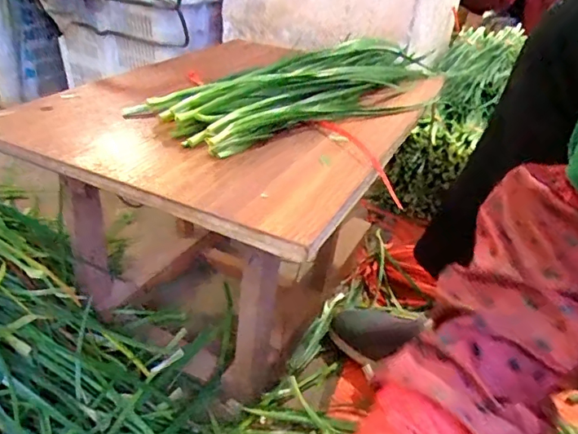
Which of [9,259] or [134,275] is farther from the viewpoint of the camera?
[134,275]

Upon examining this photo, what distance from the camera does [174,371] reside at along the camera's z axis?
0.570 m

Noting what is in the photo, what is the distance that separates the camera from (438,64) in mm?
1249

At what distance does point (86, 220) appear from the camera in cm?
55.5

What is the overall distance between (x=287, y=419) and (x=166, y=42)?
2.762ft

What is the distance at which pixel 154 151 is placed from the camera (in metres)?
0.450

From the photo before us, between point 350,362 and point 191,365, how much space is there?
203 mm

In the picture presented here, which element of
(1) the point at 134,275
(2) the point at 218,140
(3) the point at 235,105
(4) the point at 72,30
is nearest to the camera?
(2) the point at 218,140

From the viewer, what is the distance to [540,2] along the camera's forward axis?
2.086 metres

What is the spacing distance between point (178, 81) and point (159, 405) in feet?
1.401

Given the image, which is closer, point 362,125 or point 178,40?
point 362,125

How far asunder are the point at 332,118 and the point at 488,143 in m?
0.160

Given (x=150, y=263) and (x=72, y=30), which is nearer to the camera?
(x=150, y=263)

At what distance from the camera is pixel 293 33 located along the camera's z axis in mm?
927

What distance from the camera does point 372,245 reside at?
0.858m

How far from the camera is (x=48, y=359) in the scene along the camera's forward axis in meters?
0.484

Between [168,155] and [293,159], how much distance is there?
0.383ft

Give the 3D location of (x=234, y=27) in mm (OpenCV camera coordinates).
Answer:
(-112, -389, 985)

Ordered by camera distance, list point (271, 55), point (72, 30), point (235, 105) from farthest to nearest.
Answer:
point (72, 30) → point (271, 55) → point (235, 105)

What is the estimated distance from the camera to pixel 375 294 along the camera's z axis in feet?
2.481

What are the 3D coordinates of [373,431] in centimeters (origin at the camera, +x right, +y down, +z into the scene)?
(5.0, 12.9, 29.4)

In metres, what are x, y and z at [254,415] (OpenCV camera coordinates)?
(-0.039, 0.225, 0.547)

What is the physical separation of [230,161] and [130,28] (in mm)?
739
